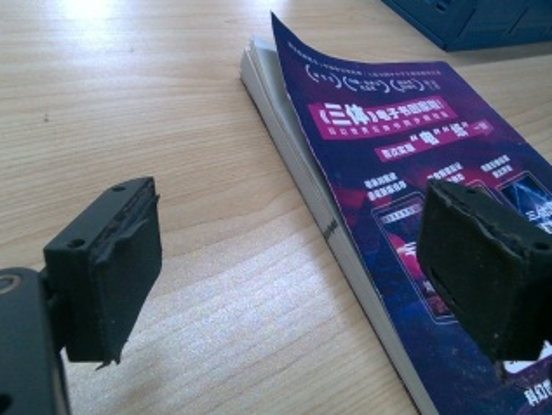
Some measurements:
What's the depth to point (274, 227)? -> around 18 centimeters
Depth to point (316, 143), please. -> around 19 centimeters
Along the optical axis, what's the offset from point (343, 276) to point (537, 156)? -> around 9 centimeters
Do you think point (129, 386) or point (155, 171) is closer to the camera? -> point (129, 386)
For this image, is point (276, 117) less than 40 centimeters away from the camera? -> yes
